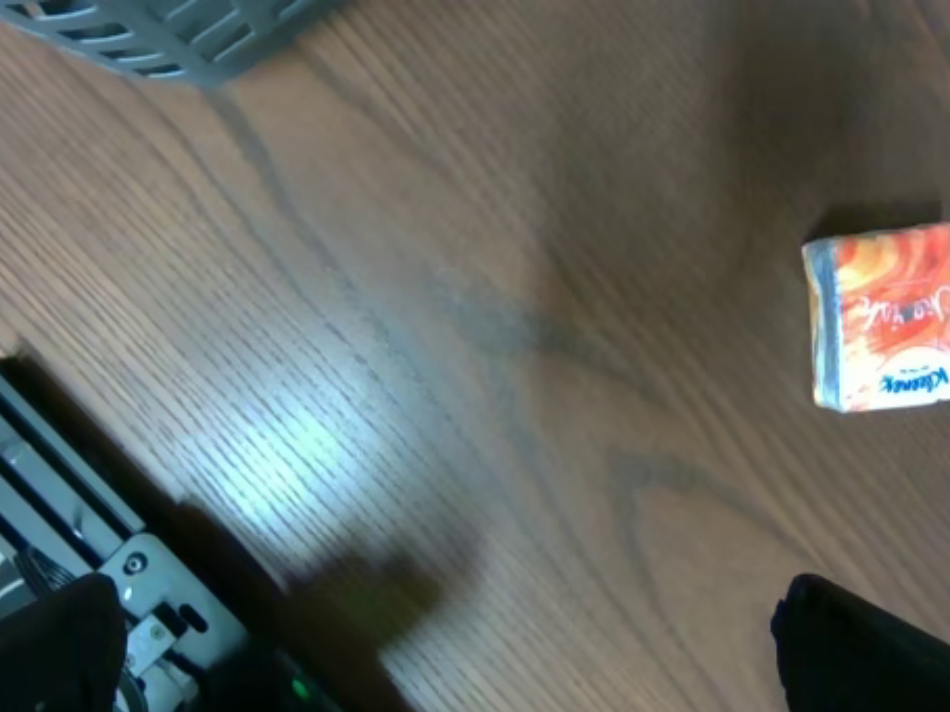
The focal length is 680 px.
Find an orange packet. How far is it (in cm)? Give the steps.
Position in the image: (882, 274)
Opposite edges: (877, 235), (892, 406)
Span in pixels = √((892 - 877)² + (406 - 235)²) = 172 px
True span ≈ 7.0 cm
Depth = focal length · true span / span in pixels = 680 · 7.0 / 172 = 27.7 cm
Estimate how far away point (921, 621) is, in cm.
31.1
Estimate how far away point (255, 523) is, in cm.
32.3
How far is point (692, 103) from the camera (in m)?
0.300
